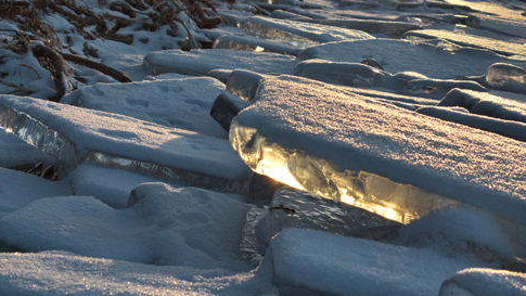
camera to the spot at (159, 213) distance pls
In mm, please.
1691mm
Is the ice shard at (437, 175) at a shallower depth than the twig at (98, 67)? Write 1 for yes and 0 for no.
1
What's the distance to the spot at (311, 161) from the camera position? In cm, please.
163.3cm
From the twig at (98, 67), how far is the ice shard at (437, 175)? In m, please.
1.572m
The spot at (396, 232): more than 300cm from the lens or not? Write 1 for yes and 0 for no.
0
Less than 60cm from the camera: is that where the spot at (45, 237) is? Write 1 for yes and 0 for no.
0
